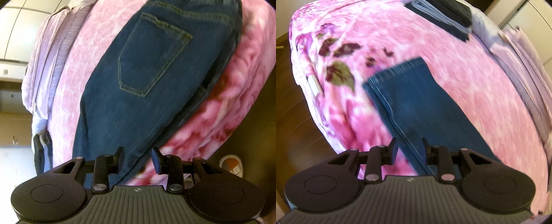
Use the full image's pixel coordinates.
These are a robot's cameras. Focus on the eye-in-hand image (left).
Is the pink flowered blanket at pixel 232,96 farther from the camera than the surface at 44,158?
no
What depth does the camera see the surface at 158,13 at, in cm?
16.5 cm
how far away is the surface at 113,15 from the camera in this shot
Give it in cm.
35.5 cm
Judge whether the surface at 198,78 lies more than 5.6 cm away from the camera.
yes
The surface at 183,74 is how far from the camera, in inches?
6.1 in
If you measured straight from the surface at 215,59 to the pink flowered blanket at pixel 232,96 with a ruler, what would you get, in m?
0.056 m
